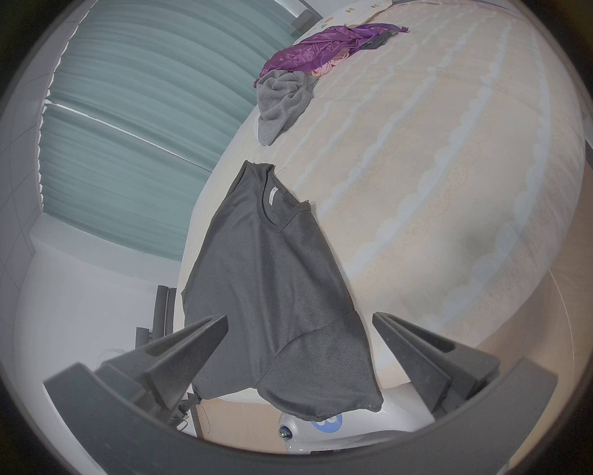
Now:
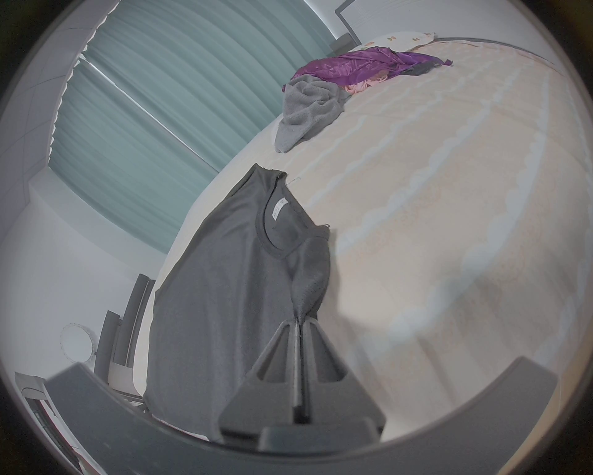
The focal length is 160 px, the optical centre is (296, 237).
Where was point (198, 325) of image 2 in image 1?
[228, 300]
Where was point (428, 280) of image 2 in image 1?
[375, 224]
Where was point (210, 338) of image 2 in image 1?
[240, 305]
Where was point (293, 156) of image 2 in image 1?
[277, 148]
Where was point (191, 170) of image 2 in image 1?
[184, 176]
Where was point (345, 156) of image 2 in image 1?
[317, 143]
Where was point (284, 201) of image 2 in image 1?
[275, 189]
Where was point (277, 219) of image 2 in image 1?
[272, 204]
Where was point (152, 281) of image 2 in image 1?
[172, 289]
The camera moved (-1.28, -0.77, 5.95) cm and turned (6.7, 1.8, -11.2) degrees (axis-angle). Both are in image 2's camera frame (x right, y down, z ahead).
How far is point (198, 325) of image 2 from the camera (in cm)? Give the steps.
Same point in image 1: (228, 300)
Lens distortion: too large to triangulate
Depth ≈ 19.1 cm
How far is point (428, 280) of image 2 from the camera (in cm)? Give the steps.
Same point in image 1: (375, 224)
Lens distortion: too large to triangulate
Depth ≈ 7.8 cm
